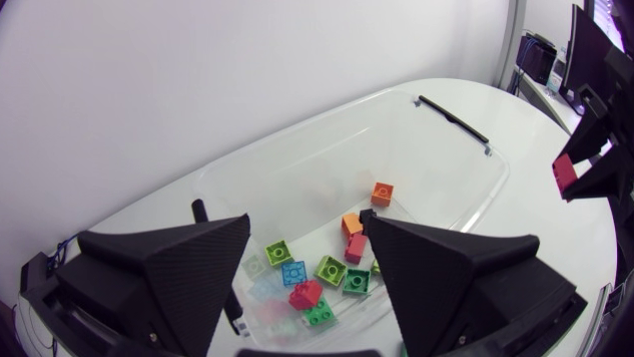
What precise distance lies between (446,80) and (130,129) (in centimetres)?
91.6

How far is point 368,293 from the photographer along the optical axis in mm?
272

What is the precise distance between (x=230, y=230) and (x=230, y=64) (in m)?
0.391

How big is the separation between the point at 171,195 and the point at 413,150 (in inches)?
18.44

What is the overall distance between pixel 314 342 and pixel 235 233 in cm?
8.2

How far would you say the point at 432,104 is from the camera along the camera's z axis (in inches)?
9.44

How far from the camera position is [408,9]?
1.560 ft

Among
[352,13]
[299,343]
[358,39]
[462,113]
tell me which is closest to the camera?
[299,343]

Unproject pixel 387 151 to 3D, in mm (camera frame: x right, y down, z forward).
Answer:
(107, -39, 333)

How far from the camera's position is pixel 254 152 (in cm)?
22.0

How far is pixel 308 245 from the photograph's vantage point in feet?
1.091

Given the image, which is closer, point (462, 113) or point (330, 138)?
point (330, 138)

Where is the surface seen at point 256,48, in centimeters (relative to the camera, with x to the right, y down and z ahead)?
(-11.5, -24.8, 37.5)

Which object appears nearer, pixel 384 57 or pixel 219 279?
pixel 219 279

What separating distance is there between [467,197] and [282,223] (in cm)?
24.3

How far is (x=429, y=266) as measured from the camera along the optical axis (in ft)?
0.175

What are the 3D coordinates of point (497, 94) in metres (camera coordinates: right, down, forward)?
(0.665, -0.287, 0.593)

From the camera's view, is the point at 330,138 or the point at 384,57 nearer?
the point at 330,138

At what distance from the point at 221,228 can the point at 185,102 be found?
0.394 m

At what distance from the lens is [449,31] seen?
0.614m

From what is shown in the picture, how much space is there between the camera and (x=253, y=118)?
1.562 ft

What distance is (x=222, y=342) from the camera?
0.773 ft

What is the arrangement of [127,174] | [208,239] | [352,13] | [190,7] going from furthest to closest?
[352,13], [127,174], [190,7], [208,239]
